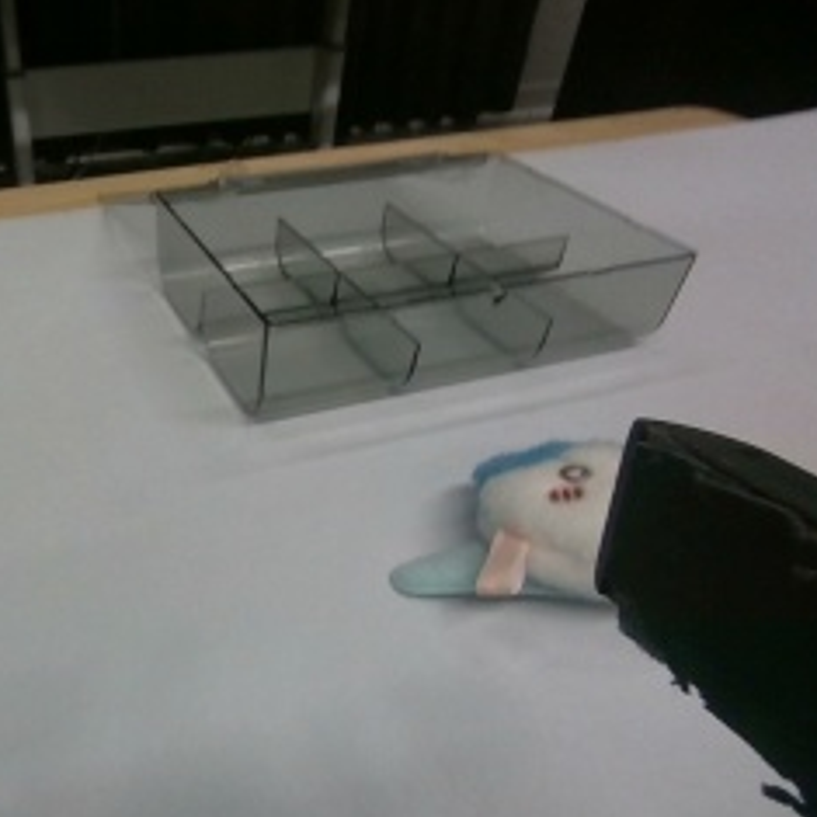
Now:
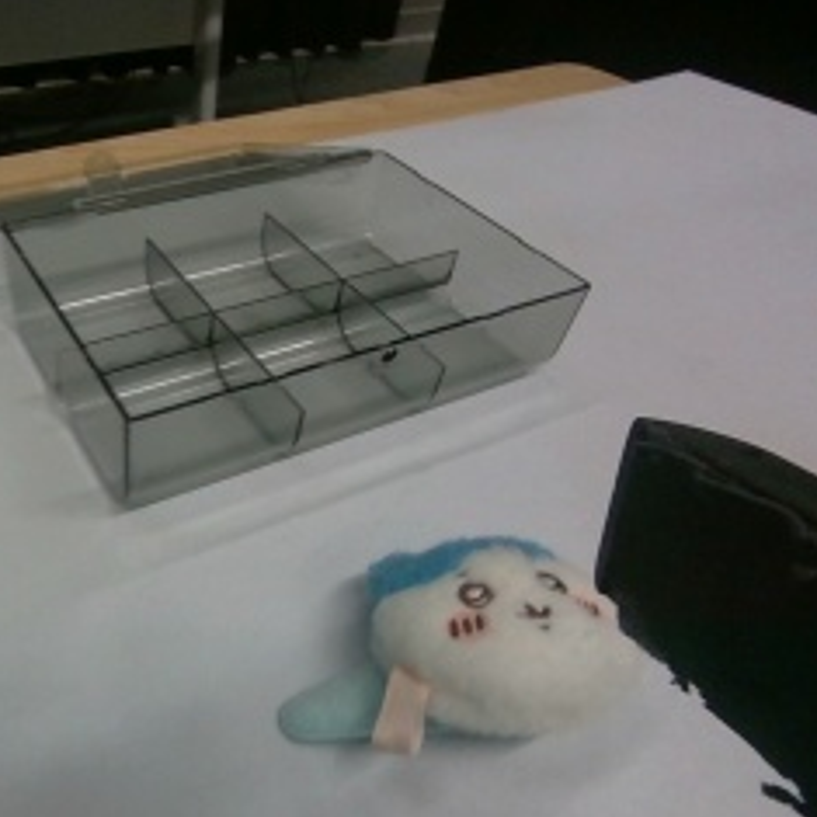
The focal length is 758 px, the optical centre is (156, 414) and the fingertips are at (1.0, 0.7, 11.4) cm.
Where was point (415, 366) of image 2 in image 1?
[521, 322]
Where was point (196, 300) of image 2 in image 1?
[322, 263]
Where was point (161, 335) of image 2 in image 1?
[290, 291]
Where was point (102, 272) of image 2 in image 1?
[235, 252]
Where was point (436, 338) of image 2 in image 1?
[541, 293]
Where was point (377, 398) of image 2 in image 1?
[485, 353]
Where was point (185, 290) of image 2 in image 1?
[312, 256]
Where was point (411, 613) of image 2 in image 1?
[515, 486]
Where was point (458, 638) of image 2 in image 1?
[557, 502]
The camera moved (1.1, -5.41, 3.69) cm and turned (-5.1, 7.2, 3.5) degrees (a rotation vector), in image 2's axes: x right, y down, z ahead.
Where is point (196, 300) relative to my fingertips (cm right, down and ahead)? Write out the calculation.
Same point in image 1: (322, 263)
Lens distortion: small
Without the rotation = (322, 263) rotated by (5.1, -7.2, -3.5) degrees = (215, 188)
Disparity in y = 188 - 300 = -112 px
Pixels from centre = 188 - 414 = -226 px
Depth = (focal length · move down - pixels from centre · move ahead) / disparity = (758 · (-5.41) - (-226) · 3.69) / (-112) = (-4100.78 - (-833.94)) / (-112) = -3266.84 / (-112) = 29.2 cm
Right of the camera = (x - centre x) · depth / focal length = (196 - 156) · 29.2 / 758 = 1.5 cm
Down from the camera = (y - centre y) · depth / focal length = (300 - 414) · 29.2 / 758 = -4.4 cm
From the fingertips = (right, down, depth) - fingertips = (1.5, -4.4, 29.2) - (1.0, 0.7, 11.4) = (0.5, -5.1, 17.8) cm
Would closing now pinch that exact spot? no
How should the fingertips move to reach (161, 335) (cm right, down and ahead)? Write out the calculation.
Same point in image 1: (290, 291)
Lens distortion: small
Without the rotation = (290, 291) rotated by (5.1, -7.2, -3.5) degrees = (185, 218)
Disparity in y = 218 - 335 = -117 px
Pixels from centre = 218 - 414 = -196 px
Depth = (focal length · move down - pixels from centre · move ahead) / disparity = (758 · (-5.41) - (-196) · 3.69) / (-117) = (-4100.78 - (-723.24)) / (-117) = -3377.54 / (-117) = 28.9 cm
Right of the camera = (x - centre x) · depth / focal length = (161 - 156) · 28.9 / 758 = 0.2 cm
Down from the camera = (y - centre y) · depth / focal length = (335 - 414) · 28.9 / 758 = -3.0 cm
From the fingertips = (right, down, depth) - fingertips = (0.2, -3.0, 28.9) - (1.0, 0.7, 11.4) = (-0.8, -3.7, 17.5) cm
Would closing now pinch that exact spot? no
